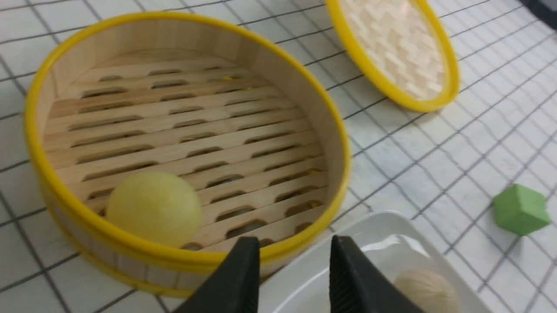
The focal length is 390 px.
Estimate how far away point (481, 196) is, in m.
0.410
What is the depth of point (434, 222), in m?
0.366
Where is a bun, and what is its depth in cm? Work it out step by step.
Pixel: (152, 208)
Edges: (111, 193), (201, 219)
Size in the image = sqrt((201 - 111)^2 + (219 - 193)^2) = 94 px
True size: about 5.5 cm
Distance from the camera = focal length * true size / size in the image = 390 * 5.5 / 94 = 22.8 cm
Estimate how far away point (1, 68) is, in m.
0.291
